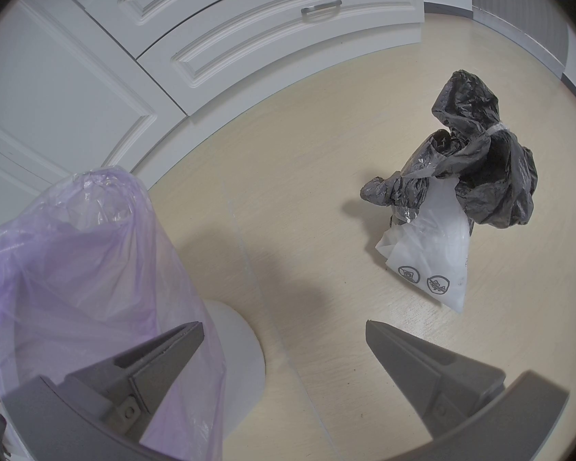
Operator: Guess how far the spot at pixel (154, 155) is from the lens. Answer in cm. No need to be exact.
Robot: Estimated at 38 cm.
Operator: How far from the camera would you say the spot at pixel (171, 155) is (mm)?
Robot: The depth is 405 mm.
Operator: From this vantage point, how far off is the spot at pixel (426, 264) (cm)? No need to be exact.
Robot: About 14 cm from the camera.
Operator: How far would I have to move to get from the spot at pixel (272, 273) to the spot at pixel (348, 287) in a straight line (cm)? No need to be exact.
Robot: Roughly 10 cm.
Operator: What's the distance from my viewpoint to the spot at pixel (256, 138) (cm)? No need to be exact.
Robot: 35 cm, roughly.
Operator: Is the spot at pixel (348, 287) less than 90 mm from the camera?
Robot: no
